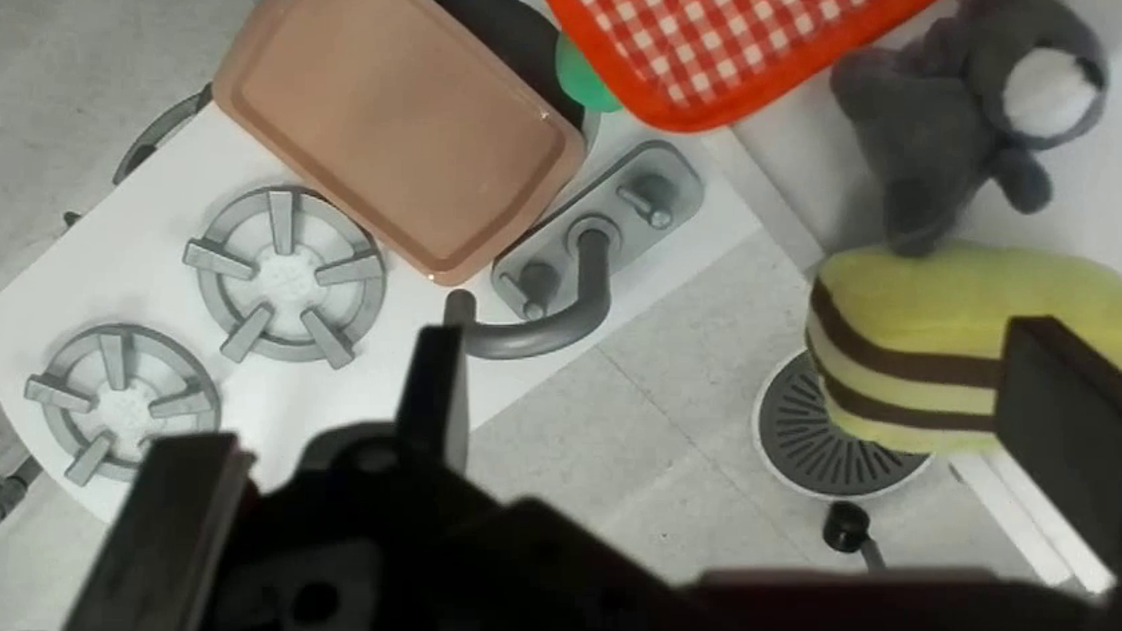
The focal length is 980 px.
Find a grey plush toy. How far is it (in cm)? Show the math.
Position in the image: (968, 99)
Edges: (946, 18), (1020, 210)
Size in pixels = sqrt((1020 - 946)**2 + (210 - 18)**2) = 206 px
Real size ~ 4.9 cm
Depth = focal length * real size / size in pixels = 980 * 4.9 / 206 = 23.3 cm
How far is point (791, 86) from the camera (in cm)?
24.7
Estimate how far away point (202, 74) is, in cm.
109.9
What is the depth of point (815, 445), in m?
1.213
